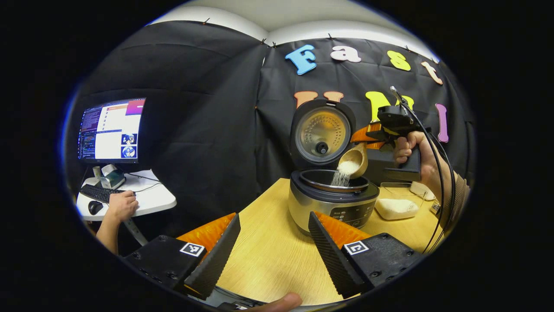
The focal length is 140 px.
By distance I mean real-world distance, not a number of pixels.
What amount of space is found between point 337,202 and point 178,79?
0.92 meters

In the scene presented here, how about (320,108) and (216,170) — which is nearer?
(320,108)

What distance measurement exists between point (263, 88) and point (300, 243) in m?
0.98

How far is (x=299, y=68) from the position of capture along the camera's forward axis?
0.76 metres

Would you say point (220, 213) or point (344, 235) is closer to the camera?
point (344, 235)

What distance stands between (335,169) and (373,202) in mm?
217

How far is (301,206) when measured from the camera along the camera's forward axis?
25.6cm

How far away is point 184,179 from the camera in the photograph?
0.63m

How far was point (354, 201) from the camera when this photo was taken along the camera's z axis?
20.8 centimetres

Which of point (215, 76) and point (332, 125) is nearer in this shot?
point (332, 125)

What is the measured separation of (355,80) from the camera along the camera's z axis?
0.59 m

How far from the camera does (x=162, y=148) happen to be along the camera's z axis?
1.730ft

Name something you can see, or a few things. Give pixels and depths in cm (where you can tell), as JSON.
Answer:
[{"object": "rice cooker", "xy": [333, 204], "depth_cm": 21.1}, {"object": "wooden spoon", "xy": [355, 158]}, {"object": "monitor", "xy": [111, 130]}]

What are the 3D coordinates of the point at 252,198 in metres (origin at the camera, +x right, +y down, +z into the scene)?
(-0.170, 0.328, 0.913)

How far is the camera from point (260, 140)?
882mm

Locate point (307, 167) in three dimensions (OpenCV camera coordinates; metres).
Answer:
(0.094, 0.036, 0.411)

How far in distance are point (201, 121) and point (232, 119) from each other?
0.19 metres

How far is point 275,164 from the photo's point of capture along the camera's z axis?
0.88m
